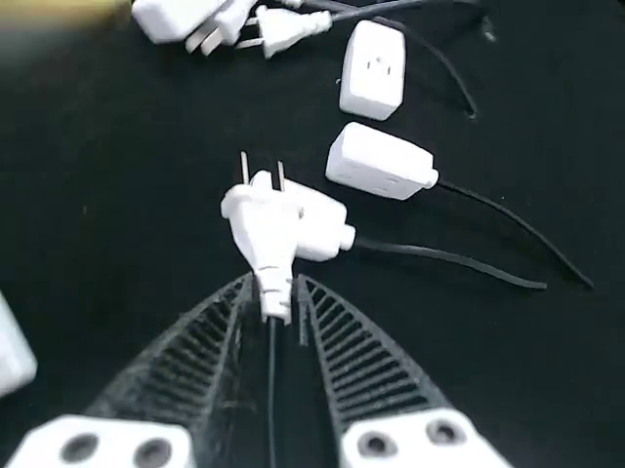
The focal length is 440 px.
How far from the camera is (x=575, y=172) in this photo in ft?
0.927

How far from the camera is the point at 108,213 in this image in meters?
0.202

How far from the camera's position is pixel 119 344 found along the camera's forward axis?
19.2cm

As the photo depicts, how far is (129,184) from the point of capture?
20.8 cm

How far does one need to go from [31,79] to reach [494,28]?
0.891 ft

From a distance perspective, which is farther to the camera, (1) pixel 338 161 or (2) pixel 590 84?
(2) pixel 590 84

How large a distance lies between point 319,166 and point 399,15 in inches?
4.51

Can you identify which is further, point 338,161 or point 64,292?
point 338,161

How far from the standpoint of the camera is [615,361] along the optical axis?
259 millimetres

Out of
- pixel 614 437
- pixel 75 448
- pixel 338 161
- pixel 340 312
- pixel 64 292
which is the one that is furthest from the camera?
pixel 614 437

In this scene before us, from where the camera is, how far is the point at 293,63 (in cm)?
24.6

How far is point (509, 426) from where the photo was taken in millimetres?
232

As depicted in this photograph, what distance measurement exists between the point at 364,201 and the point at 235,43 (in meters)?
0.109

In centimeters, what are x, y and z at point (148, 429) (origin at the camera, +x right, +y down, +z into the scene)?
(-2.6, 3.3, 7.2)

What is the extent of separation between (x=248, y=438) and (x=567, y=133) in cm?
26.5

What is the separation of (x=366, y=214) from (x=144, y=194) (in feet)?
0.368

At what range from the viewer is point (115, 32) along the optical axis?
0.730 ft

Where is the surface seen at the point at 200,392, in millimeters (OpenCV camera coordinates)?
(-21, 31, 85)

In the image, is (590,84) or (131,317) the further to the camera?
(590,84)

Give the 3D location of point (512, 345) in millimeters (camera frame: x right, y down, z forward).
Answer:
(112, 63, 243)

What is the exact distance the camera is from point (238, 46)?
0.235 meters

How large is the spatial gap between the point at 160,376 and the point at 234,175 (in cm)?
14.7

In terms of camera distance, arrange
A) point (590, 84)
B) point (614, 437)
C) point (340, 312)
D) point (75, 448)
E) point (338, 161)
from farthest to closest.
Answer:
point (590, 84)
point (614, 437)
point (338, 161)
point (340, 312)
point (75, 448)
